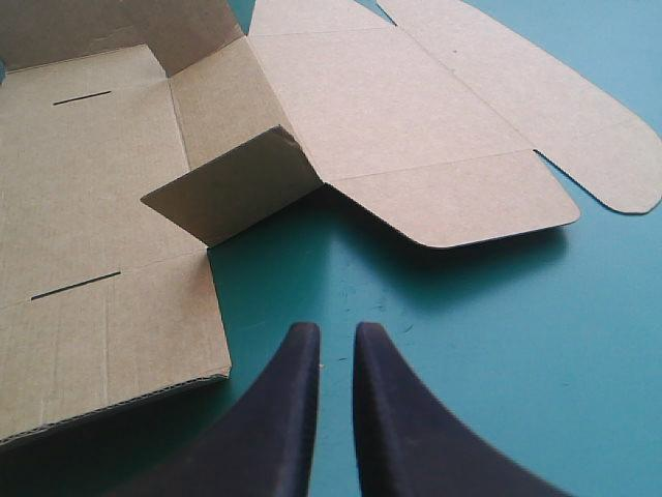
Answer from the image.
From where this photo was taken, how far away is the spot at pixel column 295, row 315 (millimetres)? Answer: 321 millimetres
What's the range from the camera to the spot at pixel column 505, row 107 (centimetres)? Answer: 46.5 centimetres
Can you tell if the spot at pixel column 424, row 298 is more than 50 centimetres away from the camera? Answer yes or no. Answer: No
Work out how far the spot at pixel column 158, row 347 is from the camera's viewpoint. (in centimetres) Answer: 30.9 centimetres
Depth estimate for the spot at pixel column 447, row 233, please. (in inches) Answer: 12.5 inches
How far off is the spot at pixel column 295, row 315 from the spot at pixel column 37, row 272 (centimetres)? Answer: 19.2 centimetres
